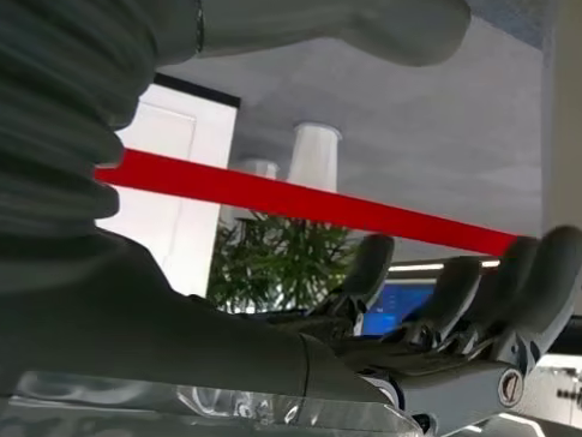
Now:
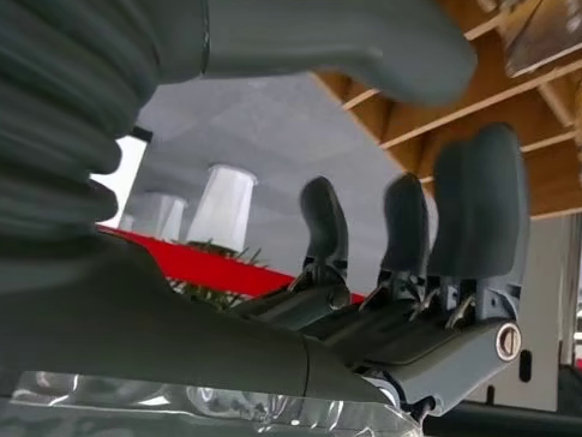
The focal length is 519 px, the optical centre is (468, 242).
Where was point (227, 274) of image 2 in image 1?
[338, 210]
